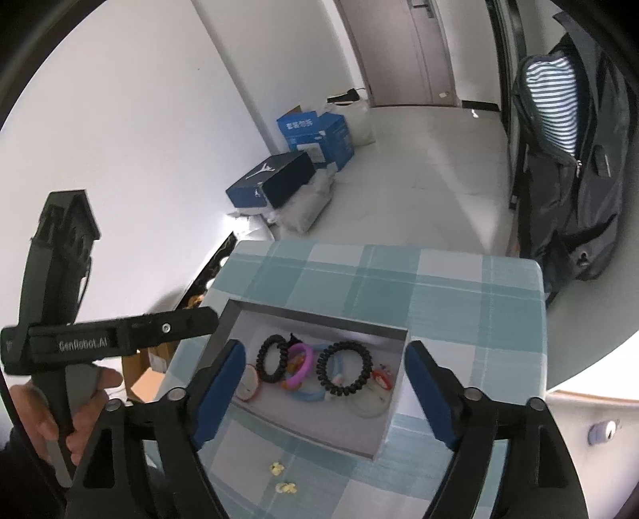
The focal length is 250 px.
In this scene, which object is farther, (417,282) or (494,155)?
(494,155)

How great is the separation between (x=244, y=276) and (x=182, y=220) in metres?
0.765

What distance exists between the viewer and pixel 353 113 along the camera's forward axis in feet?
3.953

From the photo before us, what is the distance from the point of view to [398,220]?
3.063 feet

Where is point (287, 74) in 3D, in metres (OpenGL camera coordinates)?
(-0.239, 1.249, -1.125)

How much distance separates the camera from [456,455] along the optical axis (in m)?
0.046

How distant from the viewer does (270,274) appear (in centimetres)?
33.3

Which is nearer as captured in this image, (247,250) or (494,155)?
(247,250)

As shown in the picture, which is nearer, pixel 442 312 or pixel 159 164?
pixel 442 312

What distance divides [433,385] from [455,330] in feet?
0.519

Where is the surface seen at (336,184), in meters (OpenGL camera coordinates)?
(0.054, 0.477, -1.213)

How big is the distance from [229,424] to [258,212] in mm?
934

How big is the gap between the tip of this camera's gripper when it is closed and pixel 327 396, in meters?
0.103

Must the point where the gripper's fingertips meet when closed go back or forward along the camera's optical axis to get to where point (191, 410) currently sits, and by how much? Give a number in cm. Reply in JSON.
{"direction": "back", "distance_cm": 6.6}

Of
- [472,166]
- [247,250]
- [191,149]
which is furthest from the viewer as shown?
[472,166]

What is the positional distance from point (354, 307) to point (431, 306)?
8.2 centimetres

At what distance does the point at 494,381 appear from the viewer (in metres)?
0.167

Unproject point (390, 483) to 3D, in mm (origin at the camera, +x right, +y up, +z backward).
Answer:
(54, -173, -147)

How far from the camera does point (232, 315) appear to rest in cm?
24.7

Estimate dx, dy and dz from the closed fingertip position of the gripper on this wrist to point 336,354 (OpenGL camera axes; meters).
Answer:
(0.009, -0.037, -0.097)

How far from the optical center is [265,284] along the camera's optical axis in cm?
32.5

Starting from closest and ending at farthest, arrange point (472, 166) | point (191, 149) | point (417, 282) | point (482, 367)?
point (482, 367), point (417, 282), point (191, 149), point (472, 166)

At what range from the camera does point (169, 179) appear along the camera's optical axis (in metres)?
0.793

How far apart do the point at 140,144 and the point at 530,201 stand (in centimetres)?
115.5

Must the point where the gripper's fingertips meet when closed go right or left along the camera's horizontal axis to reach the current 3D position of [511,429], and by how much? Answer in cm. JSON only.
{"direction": "right", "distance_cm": 5.8}

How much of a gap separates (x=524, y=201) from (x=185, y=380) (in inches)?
24.79

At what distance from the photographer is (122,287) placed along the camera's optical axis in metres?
0.712
